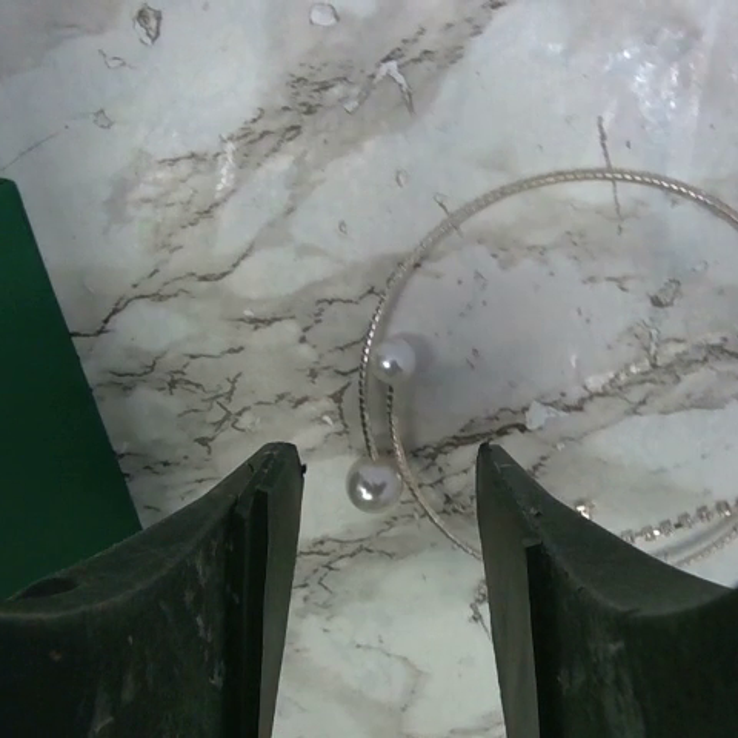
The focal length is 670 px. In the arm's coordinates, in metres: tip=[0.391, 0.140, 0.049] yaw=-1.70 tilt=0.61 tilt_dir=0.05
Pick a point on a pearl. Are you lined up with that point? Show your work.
Pearl: at (375, 485)
Where the gripper would land if lowered straight down: (404, 412)
Error right in the image ≈ -0.009 m
Error up in the image ≈ -0.022 m
Image right, in the arm's axes = (cos(yaw), sin(yaw)) = (cos(-1.70), sin(-1.70)) = (-0.129, -0.992)
Image up, in the arm's axes = (-sin(yaw), cos(yaw)) = (0.992, -0.129)
Move = error right × image right + error up × image up = -0.009 × (-0.129, -0.992) + (-0.022) × (0.992, -0.129) = (-0.021, 0.012) m
Target = tip + move = (0.391, 0.140) + (-0.021, 0.012) = (0.370, 0.152) m
Length of the move = √((-0.021)² + 0.012²) = 0.024 m
Lined up (within 0.02 m)? 0.024 ≥ 0.02, so no
